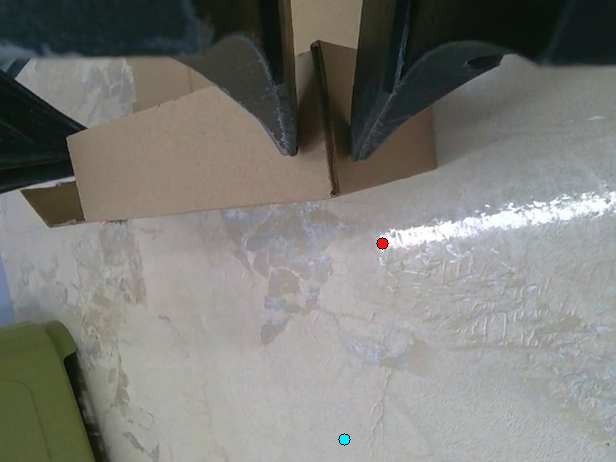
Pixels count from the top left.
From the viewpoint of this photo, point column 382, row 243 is 0.24 m away.
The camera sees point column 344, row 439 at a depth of 0.28 m.
